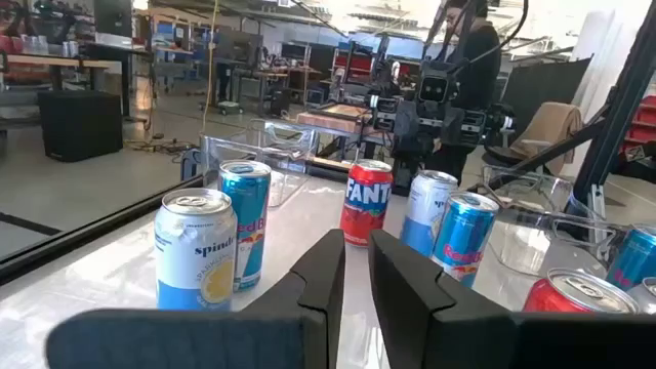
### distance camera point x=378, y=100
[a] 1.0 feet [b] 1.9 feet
[b]

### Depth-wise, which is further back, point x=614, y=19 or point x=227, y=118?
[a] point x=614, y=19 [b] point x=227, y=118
[b]

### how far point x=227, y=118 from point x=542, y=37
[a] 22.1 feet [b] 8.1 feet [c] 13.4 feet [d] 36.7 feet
[c]

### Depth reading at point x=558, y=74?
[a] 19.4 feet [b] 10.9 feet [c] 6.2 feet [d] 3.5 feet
[b]

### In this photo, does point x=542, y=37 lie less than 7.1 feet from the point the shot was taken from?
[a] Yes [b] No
[b]

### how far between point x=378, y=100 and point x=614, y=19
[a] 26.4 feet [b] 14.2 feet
[b]

